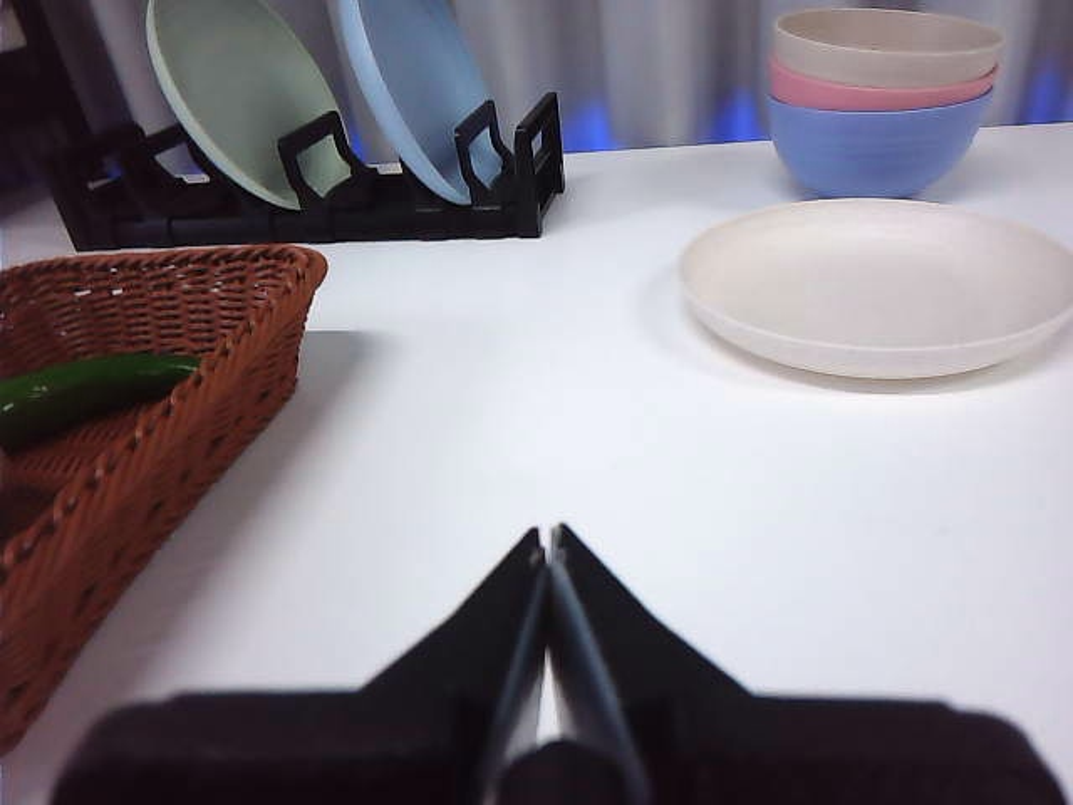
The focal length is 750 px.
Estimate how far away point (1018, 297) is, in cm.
39.9
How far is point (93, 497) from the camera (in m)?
0.244
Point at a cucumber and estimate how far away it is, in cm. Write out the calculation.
Pixel: (84, 394)
Endpoints: (84, 359), (105, 417)
Apparent size = √((105 − 84)² + (417 − 359)²) = 62 px
Actual size ≈ 2.9 cm
Depth = focal length × actual size ÷ apparent size = 750 × 2.9 ÷ 62 = 35.1 cm
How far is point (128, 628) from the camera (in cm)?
27.7
